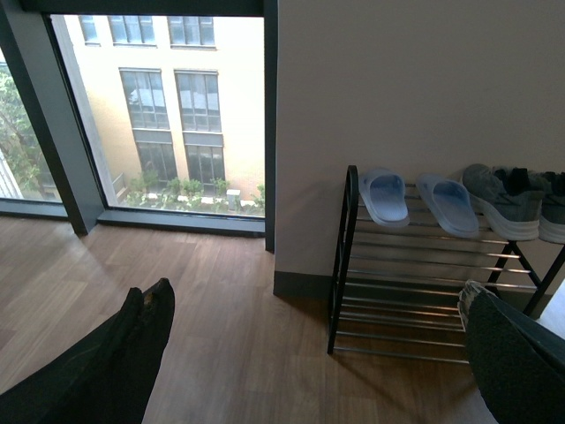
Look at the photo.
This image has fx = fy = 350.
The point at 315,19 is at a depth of 68.1 cm.
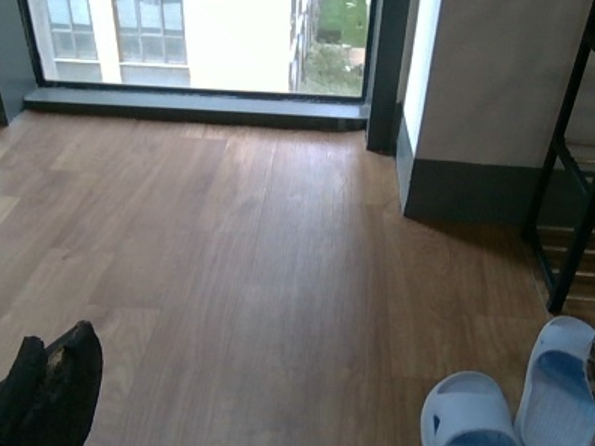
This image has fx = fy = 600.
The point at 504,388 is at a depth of 71.2 cm.
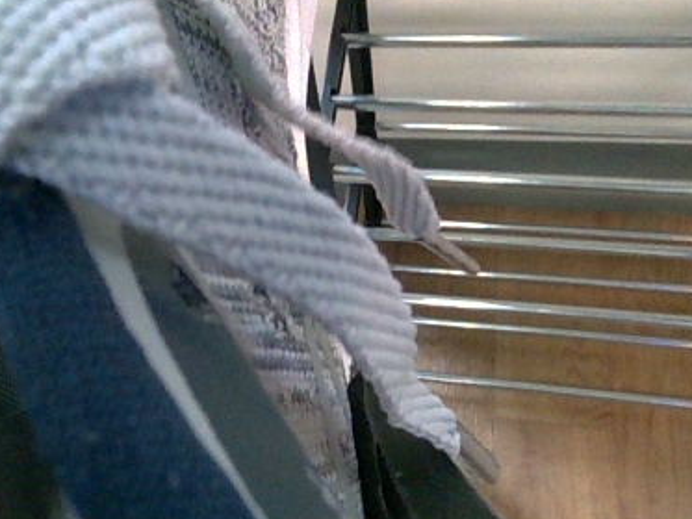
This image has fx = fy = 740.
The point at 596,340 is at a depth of 70.3 cm.
